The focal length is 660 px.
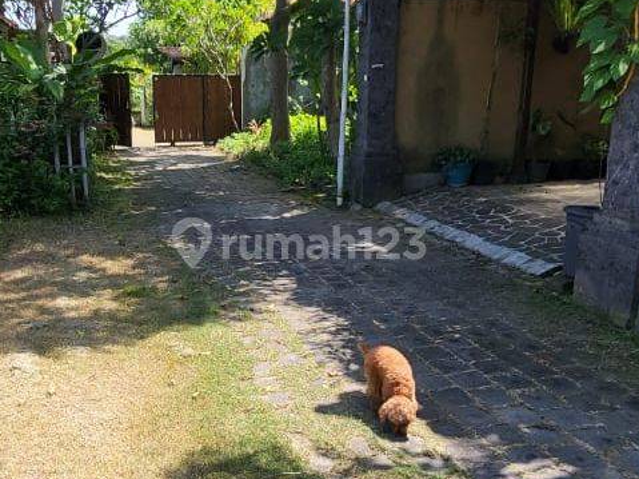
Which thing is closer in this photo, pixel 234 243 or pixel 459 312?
pixel 459 312

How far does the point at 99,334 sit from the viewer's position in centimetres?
478

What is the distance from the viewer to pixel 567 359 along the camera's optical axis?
4548 mm

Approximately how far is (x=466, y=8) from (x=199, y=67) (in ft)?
46.5

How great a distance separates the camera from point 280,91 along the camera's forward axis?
14.9 metres

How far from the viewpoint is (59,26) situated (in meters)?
9.12

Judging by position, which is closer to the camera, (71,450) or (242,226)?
(71,450)

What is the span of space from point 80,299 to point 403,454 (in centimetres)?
331

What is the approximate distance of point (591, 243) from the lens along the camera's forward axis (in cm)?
538

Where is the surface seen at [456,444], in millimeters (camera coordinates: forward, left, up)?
(3447, -712, -1066)

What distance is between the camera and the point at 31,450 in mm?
3257

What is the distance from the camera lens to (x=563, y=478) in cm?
317

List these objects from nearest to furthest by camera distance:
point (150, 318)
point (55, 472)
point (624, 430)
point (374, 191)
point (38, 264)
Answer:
point (55, 472) → point (624, 430) → point (150, 318) → point (38, 264) → point (374, 191)

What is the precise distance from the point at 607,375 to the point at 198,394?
103 inches

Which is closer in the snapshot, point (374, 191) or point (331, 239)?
point (331, 239)

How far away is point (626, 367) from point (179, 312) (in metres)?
3.28

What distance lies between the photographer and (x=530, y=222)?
784 cm

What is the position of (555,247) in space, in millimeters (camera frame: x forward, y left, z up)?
(6904, -2436, -83)

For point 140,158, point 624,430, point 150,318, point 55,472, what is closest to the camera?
point 55,472

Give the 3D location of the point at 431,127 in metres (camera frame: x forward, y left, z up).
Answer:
(9.74, -1.64, 1.64)

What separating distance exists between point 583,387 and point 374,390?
53.6 inches

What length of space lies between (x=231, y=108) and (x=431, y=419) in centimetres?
1587

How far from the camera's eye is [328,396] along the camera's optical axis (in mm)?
3948
